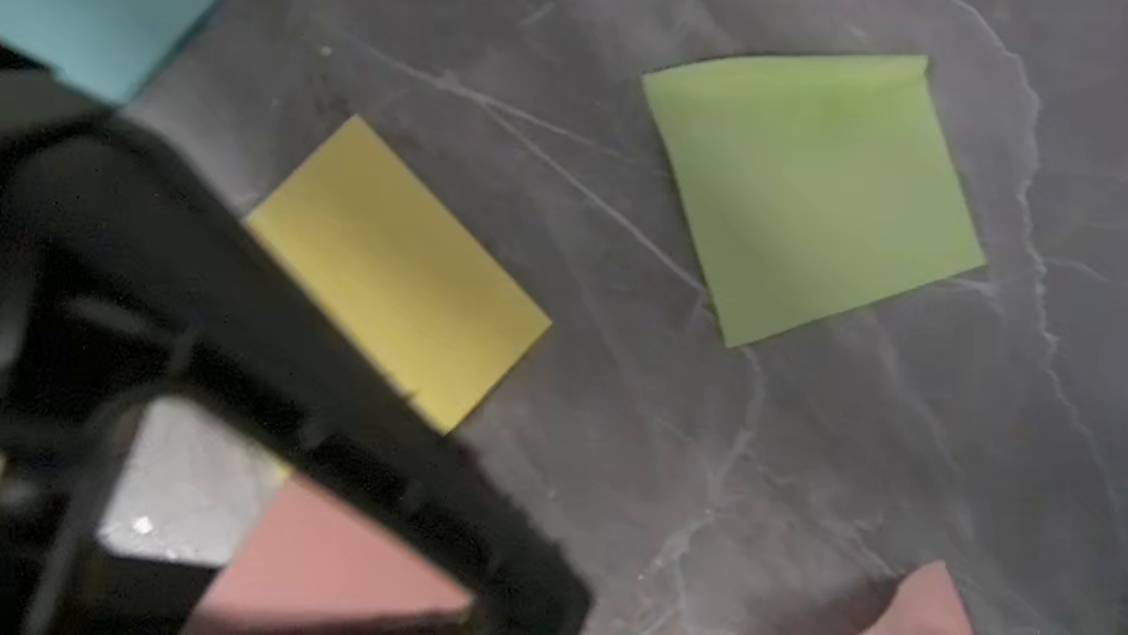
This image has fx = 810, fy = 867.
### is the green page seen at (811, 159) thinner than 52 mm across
No.

